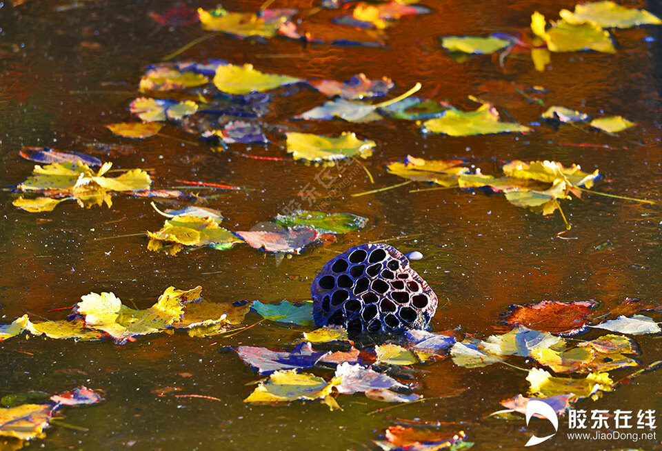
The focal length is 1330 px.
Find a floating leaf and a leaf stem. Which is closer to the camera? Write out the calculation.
Floating leaf: pixel (472, 123), depth: about 125.0 cm
Leaf stem: pixel (617, 196), depth: about 112.5 cm
Compare the depths: 112.5 < 125.0
Closer to the camera: leaf stem
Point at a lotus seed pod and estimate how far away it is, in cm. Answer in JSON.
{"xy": [372, 292], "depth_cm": 93.1}
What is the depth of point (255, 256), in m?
1.042
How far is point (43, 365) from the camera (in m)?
0.909
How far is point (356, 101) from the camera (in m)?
1.316
